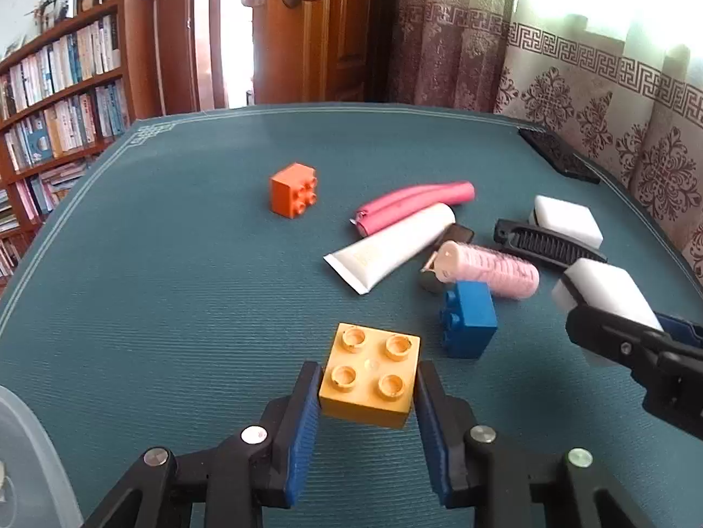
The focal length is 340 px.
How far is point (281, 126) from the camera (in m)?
0.40
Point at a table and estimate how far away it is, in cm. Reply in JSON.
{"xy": [156, 295], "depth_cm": 19.1}
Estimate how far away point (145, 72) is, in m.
0.77
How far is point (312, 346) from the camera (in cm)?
17.8
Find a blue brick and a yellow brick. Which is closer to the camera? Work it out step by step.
Blue brick: at (469, 320), depth ≈ 16.1 cm
Yellow brick: at (369, 382), depth ≈ 10.7 cm
Comparison: 10.7 < 16.1
Answer: yellow brick
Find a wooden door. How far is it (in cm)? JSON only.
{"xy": [330, 6], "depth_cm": 55.6}
